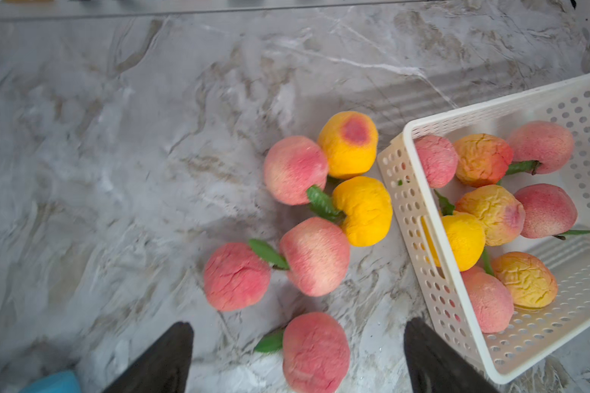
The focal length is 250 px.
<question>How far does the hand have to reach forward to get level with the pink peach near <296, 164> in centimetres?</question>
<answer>about 17 cm</answer>
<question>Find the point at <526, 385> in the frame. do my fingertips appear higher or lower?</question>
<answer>higher</answer>
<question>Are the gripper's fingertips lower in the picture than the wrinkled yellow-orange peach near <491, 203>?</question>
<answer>yes</answer>
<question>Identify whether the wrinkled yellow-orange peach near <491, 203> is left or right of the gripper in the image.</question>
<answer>right</answer>
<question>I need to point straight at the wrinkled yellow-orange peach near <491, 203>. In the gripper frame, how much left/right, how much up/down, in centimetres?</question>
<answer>right 23 cm and down 6 cm</answer>
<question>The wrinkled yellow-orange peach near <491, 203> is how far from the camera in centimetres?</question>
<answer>about 30 cm</answer>
